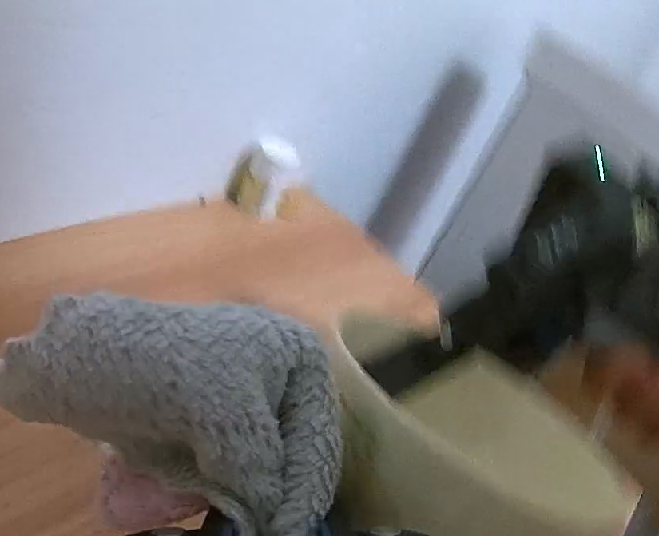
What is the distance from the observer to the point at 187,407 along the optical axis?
10.9 centimetres

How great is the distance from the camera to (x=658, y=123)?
73.9 cm

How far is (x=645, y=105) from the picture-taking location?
75.1cm

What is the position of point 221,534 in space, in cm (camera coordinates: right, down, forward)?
(-2.0, 5.0, 10.4)

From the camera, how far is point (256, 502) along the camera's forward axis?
0.113 metres

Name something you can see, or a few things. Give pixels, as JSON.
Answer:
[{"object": "cream bowl", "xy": [478, 461]}, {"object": "grey terry cloth", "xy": [183, 381]}]

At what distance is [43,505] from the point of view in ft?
0.908

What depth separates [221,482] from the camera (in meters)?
0.113

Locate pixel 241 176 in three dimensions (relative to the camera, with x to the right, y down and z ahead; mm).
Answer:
(-92, -99, 627)

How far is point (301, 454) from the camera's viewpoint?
0.121 metres

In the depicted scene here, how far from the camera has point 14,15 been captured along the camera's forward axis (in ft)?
1.186
